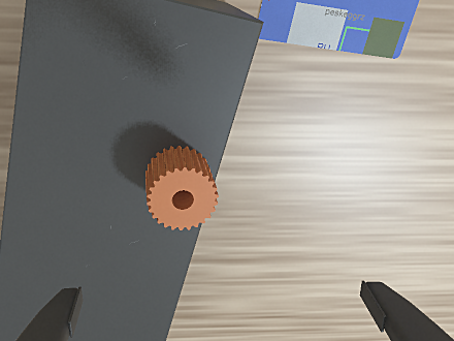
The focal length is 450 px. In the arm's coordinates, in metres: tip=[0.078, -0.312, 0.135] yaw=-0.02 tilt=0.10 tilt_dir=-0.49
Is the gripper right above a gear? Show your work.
Gear: at (177, 177)
Spot straight below the gripper: (194, 195)
Error right in the image ≈ -0.007 m
Error up in the image ≈ 0.008 m
Image right, in the arm's axes = (cos(yaw), sin(yaw)) = (cos(-0.02), sin(-0.02)) = (1.000, -0.020)
Image up, in the arm's axes = (-sin(yaw), cos(yaw)) = (0.020, 1.000)
Move = error right · image right + error up · image up = -0.007 · (1.000, -0.020) + 0.008 · (0.020, 1.000) = (-0.007, 0.008) m
Target = tip + move = (0.078, -0.312) + (-0.007, 0.008) = (0.071, -0.304) m
Length of the move = √((-0.007)² + 0.008²) = 0.011 m
Lined up (within 0.02 m)? 0.011 < 0.02, so yes
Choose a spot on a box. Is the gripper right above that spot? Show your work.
Box: at (94, 158)
Spot straight below the gripper: (194, 195)
Error right in the image ≈ -0.040 m
Error up in the image ≈ 0.008 m
Image right, in the arm's axes = (cos(yaw), sin(yaw)) = (cos(-0.02), sin(-0.02)) = (1.000, -0.020)
Image up, in the arm's axes = (-sin(yaw), cos(yaw)) = (0.020, 1.000)
Move = error right · image right + error up · image up = -0.040 · (1.000, -0.020) + 0.008 · (0.020, 1.000) = (-0.040, 0.009) m
Target = tip + move = (0.078, -0.312) + (-0.040, 0.009) = (0.038, -0.303) m
Length of the move = √((-0.040)² + 0.009²) = 0.041 m
Lined up (within 0.02 m)? 0.041 ≥ 0.02, so no
